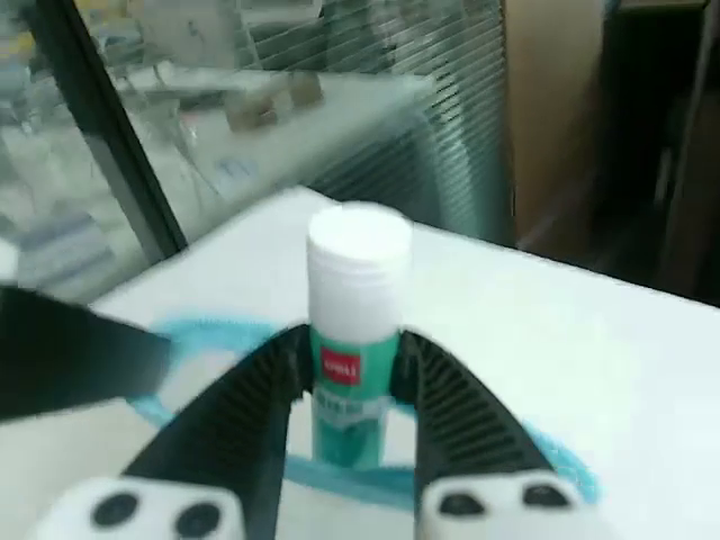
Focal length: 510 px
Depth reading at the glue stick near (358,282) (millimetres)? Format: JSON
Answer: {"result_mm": 117}
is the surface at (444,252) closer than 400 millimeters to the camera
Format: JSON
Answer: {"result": false}
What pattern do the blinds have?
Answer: The blinds have a pattern of thin parallel slats.
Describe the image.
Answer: A robot gripper with black fingers holds a green glue stick with a white cap above a white surface with a light blue loop on it, with glass and blinds in the blurry background.
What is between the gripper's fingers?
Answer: A green tube with a white cap is between the gripper's black fingers.
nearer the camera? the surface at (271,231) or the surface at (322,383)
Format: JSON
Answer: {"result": "surface at (322,383)"}
